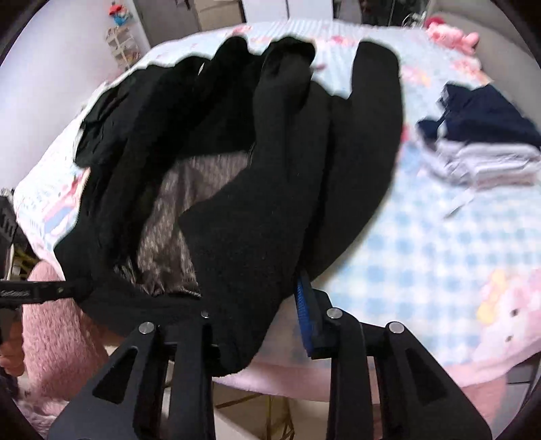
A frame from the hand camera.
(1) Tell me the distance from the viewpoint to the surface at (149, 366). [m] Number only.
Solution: 0.049
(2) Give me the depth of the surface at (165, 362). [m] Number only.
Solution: 0.061
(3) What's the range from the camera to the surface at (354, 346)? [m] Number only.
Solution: 0.058
